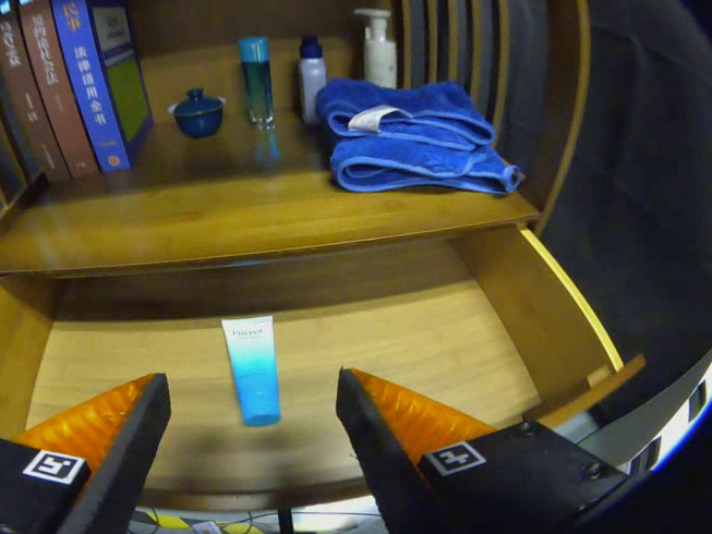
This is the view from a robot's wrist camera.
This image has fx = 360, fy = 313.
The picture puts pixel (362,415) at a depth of 119 millimeters.
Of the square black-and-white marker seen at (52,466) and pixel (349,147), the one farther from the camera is pixel (349,147).
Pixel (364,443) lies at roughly 113 millimeters from the camera.
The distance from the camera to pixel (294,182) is 318 millimeters.
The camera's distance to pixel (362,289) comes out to 374 millimeters.
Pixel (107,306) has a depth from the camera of 313 millimeters.
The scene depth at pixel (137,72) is 358 millimeters.
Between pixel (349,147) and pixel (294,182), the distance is 67 millimeters.
